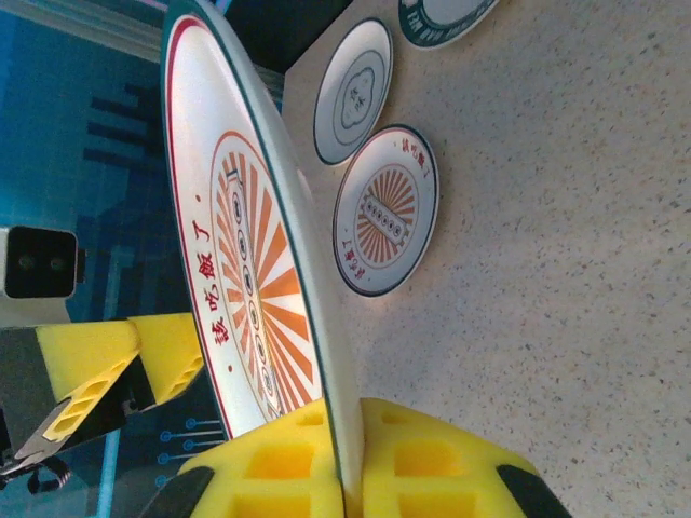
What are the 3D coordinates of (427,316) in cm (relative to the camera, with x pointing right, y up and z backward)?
(7.3, -4.8, -38.4)

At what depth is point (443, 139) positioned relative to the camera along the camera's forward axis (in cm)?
39.4

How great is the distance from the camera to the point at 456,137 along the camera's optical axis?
1.243 feet

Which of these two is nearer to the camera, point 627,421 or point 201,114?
point 201,114

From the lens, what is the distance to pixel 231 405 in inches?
7.76

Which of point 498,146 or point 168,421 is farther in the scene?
point 168,421

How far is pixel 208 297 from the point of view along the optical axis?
20.5cm

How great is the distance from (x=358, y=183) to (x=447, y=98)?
14.2 centimetres

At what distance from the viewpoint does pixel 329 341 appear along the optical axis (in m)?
0.063

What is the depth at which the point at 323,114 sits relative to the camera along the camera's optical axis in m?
0.589

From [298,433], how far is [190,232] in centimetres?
15.1

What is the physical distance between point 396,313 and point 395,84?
0.253 meters

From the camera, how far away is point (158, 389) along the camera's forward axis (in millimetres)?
253

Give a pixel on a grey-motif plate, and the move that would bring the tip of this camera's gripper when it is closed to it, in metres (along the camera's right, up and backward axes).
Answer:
(353,92), offset (0.007, 0.253, -0.445)

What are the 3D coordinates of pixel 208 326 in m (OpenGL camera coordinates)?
(-0.068, -0.031, -0.208)

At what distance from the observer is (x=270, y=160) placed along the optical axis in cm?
6.6

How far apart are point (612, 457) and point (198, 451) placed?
678 mm
